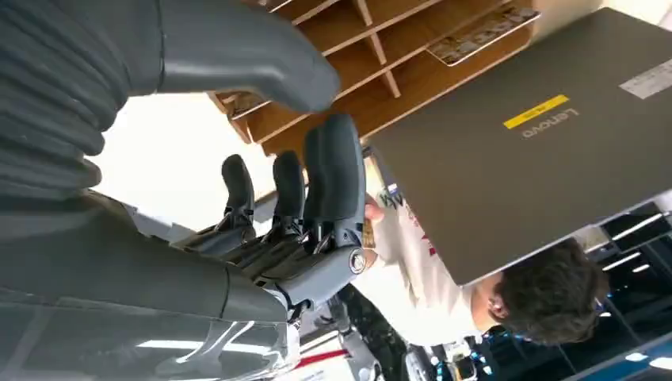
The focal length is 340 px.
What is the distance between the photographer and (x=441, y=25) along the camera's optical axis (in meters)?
0.222

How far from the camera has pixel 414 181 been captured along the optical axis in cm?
40.4

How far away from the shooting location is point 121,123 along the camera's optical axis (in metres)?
0.307

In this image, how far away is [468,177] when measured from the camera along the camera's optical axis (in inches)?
14.84

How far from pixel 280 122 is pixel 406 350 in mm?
2036

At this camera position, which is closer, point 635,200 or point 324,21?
point 324,21

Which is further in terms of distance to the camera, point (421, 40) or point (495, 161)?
point (495, 161)

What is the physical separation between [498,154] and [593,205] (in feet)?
0.348

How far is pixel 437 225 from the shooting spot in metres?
0.356

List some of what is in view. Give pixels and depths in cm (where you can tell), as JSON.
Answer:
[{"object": "laptop lid", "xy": [540, 151], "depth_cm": 36.3}, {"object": "person", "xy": [546, 302]}]

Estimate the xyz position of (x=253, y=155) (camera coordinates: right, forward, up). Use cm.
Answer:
(-10.4, 43.1, 4.8)

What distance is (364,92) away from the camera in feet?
0.836

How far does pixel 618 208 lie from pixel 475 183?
124mm

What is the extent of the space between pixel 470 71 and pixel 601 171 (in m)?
0.196

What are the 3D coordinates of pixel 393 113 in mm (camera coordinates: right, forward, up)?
(40, 241, 56)

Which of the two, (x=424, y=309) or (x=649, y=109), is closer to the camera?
(x=649, y=109)

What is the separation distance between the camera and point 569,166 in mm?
341

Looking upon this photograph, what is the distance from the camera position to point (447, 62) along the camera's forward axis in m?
0.198
